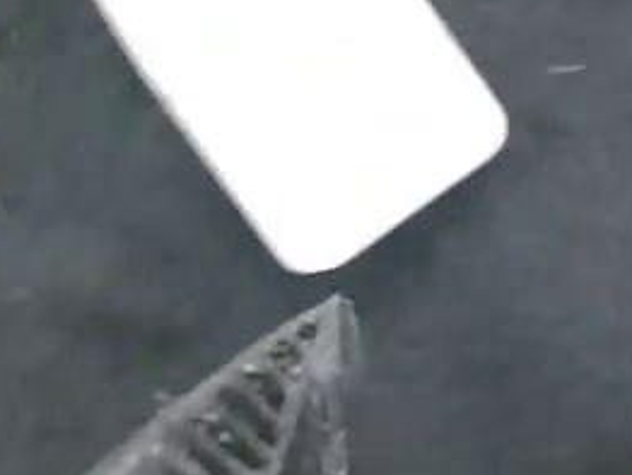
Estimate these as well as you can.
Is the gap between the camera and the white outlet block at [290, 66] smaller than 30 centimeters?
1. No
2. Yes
2.

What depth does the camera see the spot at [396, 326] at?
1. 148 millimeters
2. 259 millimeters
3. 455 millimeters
1.

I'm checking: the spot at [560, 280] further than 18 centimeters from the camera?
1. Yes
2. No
2.

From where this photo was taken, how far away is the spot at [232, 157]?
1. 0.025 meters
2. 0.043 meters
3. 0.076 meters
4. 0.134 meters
4.

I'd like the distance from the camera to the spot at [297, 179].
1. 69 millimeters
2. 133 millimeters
2.

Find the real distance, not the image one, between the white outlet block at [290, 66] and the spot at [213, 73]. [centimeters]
0.9 centimeters

